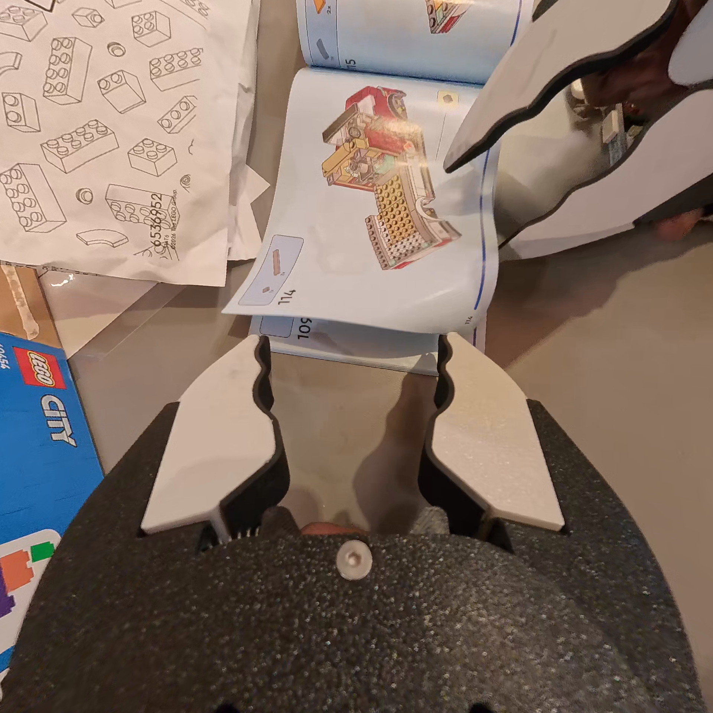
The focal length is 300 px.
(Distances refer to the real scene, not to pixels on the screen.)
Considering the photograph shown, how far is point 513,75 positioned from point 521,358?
0.407 feet

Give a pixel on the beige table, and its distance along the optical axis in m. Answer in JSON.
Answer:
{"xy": [598, 386], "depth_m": 0.158}

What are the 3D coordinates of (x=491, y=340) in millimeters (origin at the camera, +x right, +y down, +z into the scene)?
(74, -9, 164)

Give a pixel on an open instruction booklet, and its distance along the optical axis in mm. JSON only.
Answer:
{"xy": [366, 250], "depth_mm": 171}

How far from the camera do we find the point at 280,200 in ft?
0.594

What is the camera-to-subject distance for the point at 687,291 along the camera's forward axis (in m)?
0.169

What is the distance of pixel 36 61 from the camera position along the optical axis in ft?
0.439

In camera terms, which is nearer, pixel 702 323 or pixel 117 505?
pixel 117 505

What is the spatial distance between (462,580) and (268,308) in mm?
122

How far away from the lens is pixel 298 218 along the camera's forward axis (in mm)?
178

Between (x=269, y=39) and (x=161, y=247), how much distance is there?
182 millimetres

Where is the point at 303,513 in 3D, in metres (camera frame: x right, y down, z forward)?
(-0.026, 0.077, 0.147)

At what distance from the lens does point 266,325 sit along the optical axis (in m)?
0.165

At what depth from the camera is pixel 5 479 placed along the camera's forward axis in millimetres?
108

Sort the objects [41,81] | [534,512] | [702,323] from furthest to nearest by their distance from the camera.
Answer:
[702,323], [41,81], [534,512]

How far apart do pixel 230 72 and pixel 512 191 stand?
172mm

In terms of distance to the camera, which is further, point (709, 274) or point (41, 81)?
point (709, 274)

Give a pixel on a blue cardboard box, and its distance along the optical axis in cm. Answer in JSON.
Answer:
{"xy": [35, 443], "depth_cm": 12.4}

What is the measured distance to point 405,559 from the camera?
50 mm

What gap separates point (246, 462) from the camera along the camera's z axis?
0.070 meters
